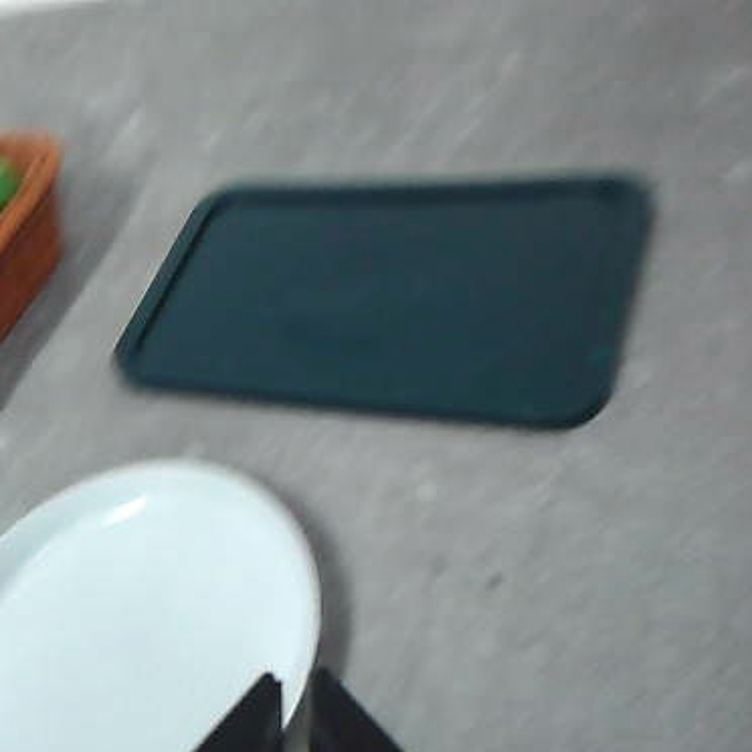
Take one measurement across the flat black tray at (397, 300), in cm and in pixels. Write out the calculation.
Physical size ≈ 26.7 cm
Opposite edges: (142, 301), (633, 301)
Size in pixels = 633 − 142 = 491 px
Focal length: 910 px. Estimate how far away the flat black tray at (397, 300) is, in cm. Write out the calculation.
Distance = focal length × physical size ÷ size in pixels = 910 × 26.7 ÷ 491 = 49.5 cm
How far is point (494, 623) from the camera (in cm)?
35.6
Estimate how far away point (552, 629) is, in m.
0.348
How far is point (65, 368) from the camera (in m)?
0.528
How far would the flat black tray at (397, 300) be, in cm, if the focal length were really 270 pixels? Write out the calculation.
Distance = focal length × physical size ÷ size in pixels = 270 × 26.7 ÷ 491 = 14.7 cm
